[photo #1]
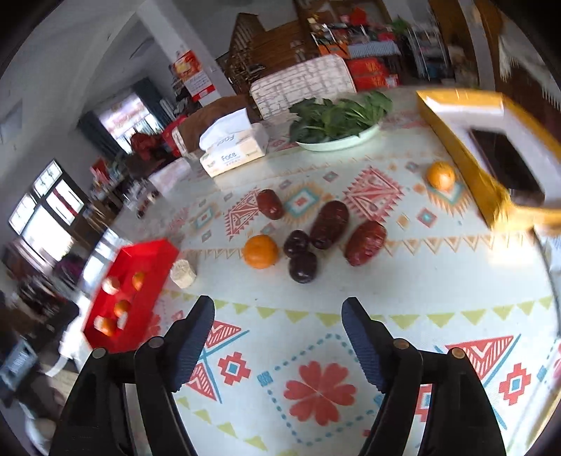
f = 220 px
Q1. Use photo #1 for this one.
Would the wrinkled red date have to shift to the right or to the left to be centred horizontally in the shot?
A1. left

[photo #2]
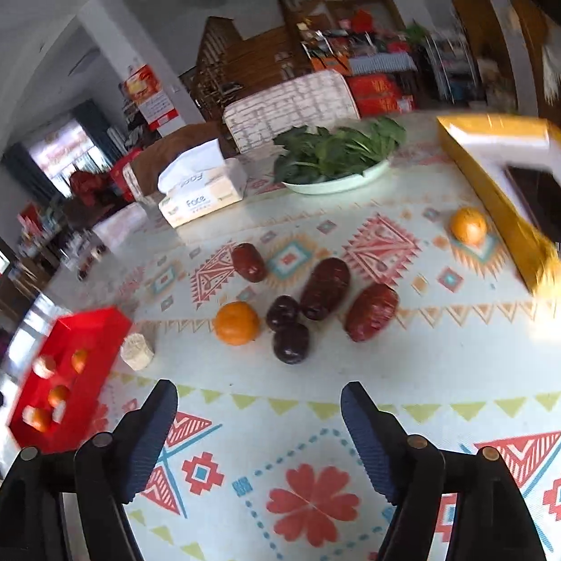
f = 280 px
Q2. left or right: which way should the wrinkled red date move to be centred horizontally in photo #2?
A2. left

